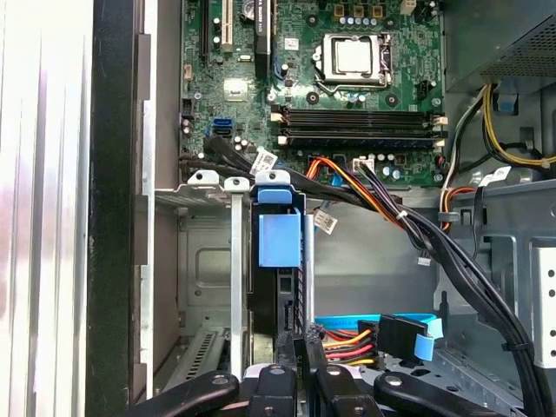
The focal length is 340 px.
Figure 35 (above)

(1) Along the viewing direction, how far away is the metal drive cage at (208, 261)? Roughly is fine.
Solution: About 319mm.
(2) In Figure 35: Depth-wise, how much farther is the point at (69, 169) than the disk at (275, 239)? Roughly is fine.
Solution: About 150mm.
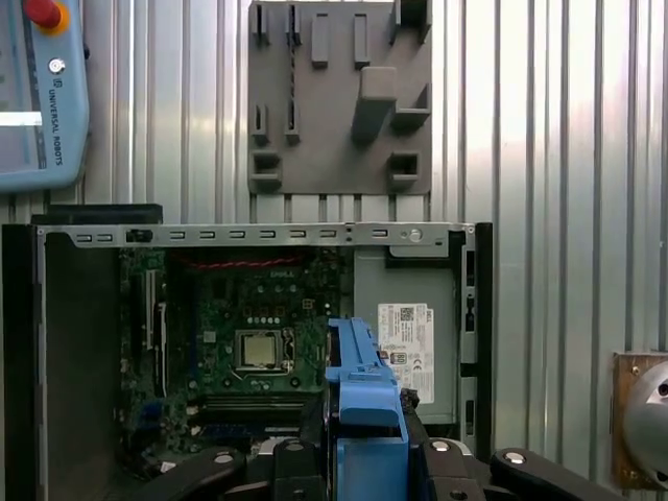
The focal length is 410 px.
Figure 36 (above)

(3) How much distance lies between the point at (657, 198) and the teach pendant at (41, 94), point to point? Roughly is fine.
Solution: About 692mm.
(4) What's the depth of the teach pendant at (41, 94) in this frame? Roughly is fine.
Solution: About 429mm.
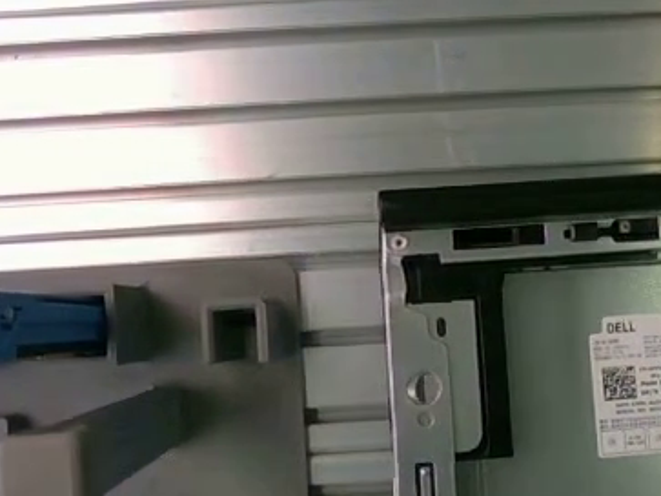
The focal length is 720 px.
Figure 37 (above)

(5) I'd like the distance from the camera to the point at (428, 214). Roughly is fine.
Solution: About 204mm.
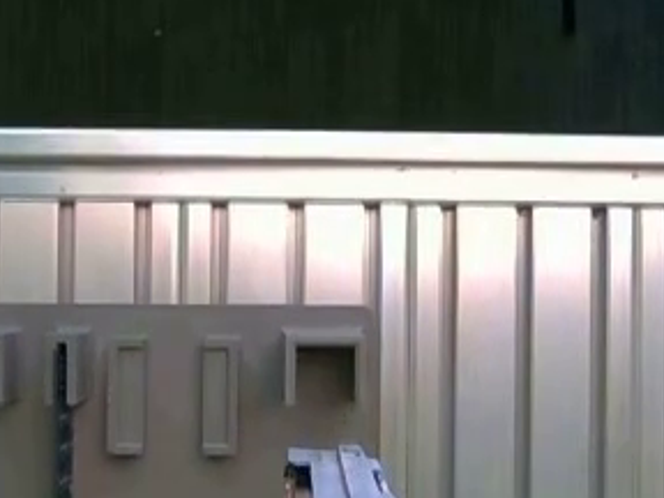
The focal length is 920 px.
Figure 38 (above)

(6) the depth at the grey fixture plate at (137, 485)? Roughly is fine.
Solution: About 452mm.
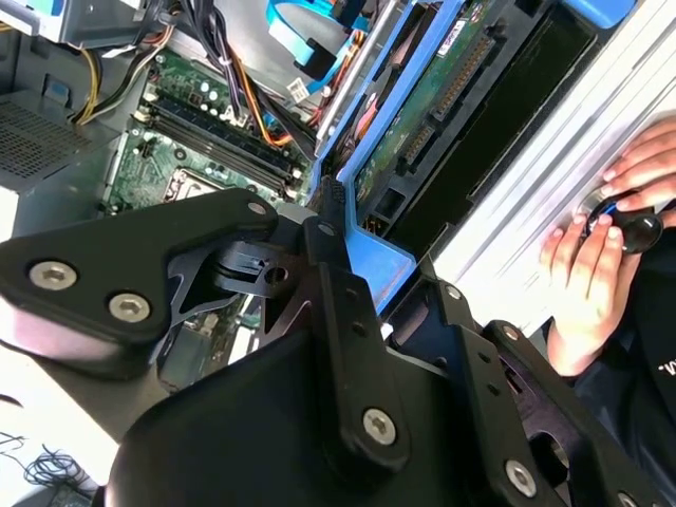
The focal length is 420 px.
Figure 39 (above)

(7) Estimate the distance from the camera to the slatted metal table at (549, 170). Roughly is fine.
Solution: About 426mm.
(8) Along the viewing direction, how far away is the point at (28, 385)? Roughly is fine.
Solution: About 62mm.
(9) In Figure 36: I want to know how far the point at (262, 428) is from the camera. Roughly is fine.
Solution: About 445mm.
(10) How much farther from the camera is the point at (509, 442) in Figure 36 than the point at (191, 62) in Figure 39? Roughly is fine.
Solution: 114mm.
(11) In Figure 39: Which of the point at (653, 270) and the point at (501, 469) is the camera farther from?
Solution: The point at (653, 270).
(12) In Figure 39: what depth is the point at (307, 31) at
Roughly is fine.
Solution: About 363mm.
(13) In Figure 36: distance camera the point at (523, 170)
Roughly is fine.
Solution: About 473mm.
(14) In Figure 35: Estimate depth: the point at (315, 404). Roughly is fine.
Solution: About 108mm.
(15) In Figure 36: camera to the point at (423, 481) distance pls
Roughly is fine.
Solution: About 99mm.
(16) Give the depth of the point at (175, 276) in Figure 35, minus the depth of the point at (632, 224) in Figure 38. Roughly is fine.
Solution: -180mm.
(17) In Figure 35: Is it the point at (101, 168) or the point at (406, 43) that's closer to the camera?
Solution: The point at (101, 168).
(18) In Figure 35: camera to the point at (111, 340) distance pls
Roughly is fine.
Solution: About 147mm.
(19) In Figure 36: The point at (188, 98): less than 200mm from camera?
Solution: No.
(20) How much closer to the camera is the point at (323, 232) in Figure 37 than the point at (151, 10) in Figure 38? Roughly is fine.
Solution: 911mm.
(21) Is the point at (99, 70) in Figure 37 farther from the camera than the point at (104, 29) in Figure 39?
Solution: Yes.
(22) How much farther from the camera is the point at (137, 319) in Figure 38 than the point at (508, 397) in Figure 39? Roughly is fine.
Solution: 375mm.
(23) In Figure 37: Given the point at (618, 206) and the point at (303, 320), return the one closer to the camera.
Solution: The point at (618, 206).
